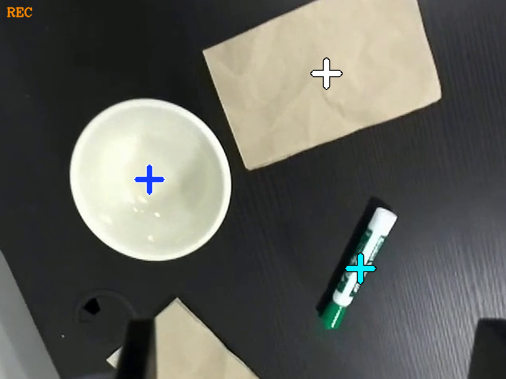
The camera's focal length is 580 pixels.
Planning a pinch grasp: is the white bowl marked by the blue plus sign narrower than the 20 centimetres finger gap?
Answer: yep
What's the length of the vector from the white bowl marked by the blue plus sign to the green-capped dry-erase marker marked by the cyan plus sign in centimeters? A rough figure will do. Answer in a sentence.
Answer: In the real scene, the white bowl marked by the blue plus sign and the green-capped dry-erase marker marked by the cyan plus sign are separated by 20 centimetres, point to point.
